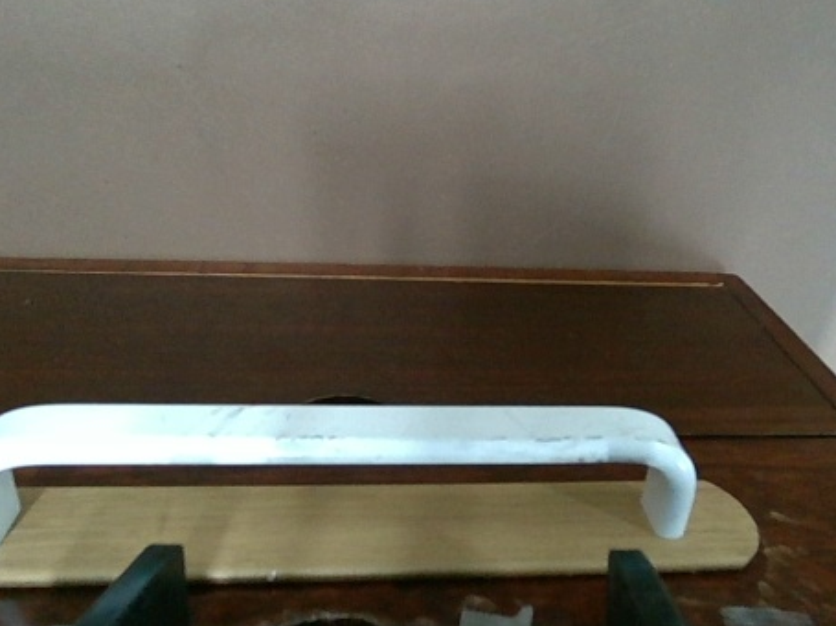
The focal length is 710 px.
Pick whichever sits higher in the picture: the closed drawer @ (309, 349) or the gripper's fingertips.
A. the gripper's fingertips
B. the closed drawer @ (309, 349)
B. the closed drawer @ (309, 349)

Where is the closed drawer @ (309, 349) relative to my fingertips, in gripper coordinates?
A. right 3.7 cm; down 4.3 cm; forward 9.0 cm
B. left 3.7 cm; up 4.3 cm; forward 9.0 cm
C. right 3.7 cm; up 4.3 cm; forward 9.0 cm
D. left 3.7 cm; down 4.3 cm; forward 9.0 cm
B. left 3.7 cm; up 4.3 cm; forward 9.0 cm

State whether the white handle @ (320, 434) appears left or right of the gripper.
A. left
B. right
A. left

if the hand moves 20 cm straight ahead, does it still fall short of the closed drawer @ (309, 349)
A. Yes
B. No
B. No

